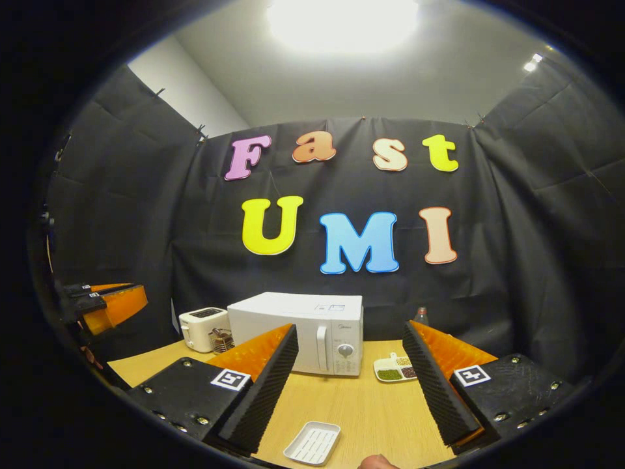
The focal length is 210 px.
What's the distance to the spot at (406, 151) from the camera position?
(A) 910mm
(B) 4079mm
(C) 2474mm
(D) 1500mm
A
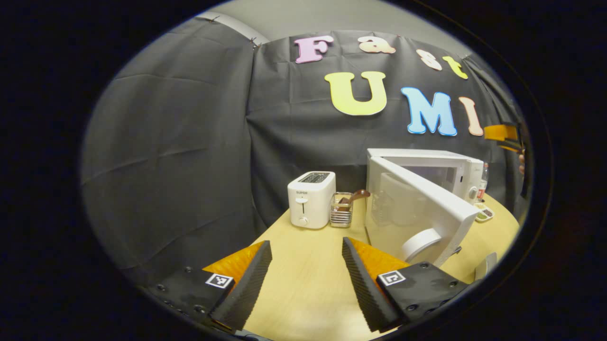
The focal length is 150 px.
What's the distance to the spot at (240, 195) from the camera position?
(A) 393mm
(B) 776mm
B
